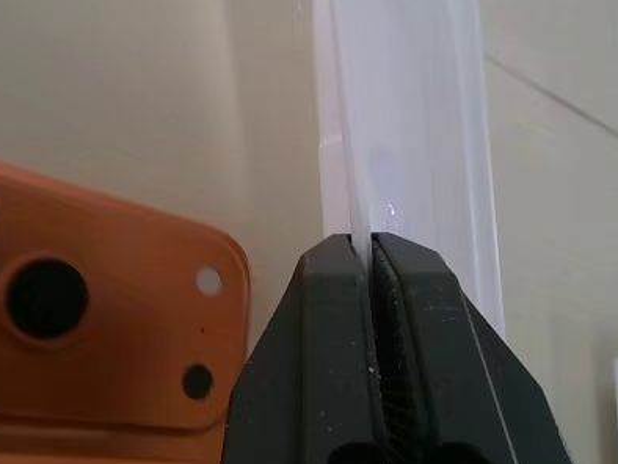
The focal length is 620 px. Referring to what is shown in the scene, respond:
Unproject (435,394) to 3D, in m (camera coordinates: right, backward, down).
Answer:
(0.012, -0.062, 0.016)

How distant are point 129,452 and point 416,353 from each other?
7.3cm

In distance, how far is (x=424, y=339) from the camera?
0.068m

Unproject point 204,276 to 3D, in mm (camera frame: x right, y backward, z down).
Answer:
(-22, -133, 9)

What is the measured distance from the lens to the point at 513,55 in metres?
0.266

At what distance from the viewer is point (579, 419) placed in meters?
0.229

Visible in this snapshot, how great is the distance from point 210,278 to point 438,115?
0.274 ft

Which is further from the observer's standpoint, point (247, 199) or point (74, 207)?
point (247, 199)

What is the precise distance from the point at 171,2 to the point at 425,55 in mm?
71

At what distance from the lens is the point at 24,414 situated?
0.106m

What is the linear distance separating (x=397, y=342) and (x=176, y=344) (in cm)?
6.7

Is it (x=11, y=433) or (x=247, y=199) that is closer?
(x=11, y=433)

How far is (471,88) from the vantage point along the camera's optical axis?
0.203 meters

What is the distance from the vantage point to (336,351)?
67 millimetres

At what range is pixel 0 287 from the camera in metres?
0.105

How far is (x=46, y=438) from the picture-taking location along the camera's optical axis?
10.8cm

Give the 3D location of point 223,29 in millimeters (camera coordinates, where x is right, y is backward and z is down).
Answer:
(-23, -165, -55)

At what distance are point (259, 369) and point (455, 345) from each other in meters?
0.021

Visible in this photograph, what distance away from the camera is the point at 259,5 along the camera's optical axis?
0.176 meters
